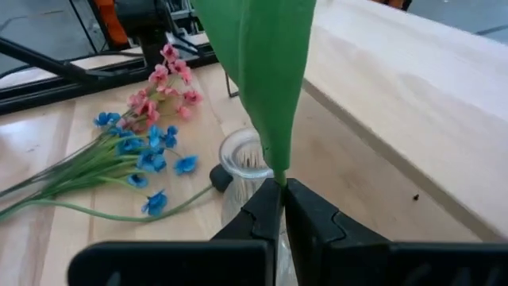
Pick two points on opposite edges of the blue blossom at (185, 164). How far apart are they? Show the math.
Actual size ≈ 3.2 cm
Edges: (174, 167), (196, 162)
Apparent size = √((196 − 174)² + (167 − 162)²) = 23 px
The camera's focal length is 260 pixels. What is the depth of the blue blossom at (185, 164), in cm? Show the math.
Depth = focal length × actual size / apparent size = 260 × 3.2 / 23 = 36.2 cm
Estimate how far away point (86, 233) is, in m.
0.29
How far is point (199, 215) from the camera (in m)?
0.30
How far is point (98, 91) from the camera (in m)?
0.52
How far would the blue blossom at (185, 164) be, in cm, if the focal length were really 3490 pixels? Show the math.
Depth = focal length × actual size / apparent size = 3490 × 3.2 / 23 = 485.6 cm
